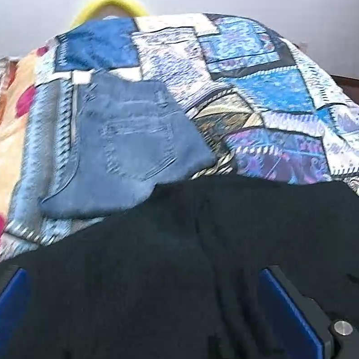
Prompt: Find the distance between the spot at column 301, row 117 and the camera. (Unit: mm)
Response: 443 millimetres

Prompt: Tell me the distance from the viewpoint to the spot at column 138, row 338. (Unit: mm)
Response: 182 millimetres

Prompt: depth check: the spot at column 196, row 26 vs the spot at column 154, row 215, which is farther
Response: the spot at column 196, row 26

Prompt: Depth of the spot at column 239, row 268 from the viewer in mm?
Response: 220 millimetres

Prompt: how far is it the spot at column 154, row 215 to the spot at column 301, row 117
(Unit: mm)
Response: 319 millimetres

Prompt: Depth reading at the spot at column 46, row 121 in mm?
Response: 467 millimetres

